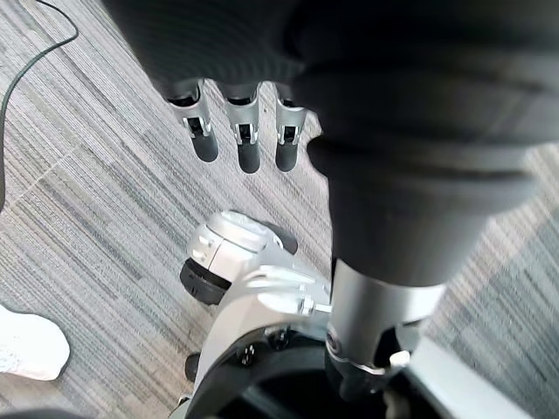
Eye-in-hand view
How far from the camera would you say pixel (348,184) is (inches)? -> 2.9 inches
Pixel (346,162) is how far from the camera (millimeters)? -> 70 millimeters
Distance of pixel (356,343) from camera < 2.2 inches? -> no
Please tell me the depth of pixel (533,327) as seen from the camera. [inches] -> 29.5 inches
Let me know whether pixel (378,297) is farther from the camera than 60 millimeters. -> yes
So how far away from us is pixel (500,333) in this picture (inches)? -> 28.8 inches
